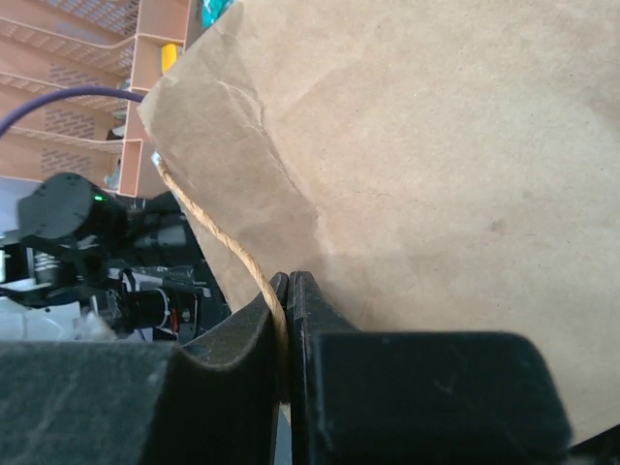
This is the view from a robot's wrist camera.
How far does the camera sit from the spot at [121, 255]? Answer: About 35.4 cm.
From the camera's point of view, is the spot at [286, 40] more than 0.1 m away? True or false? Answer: True.
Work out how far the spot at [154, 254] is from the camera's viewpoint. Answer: About 35.3 cm.
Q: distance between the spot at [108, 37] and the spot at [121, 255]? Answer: About 62.1 cm.
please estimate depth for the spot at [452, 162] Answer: About 17.2 cm.
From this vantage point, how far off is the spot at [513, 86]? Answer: About 17.0 cm.
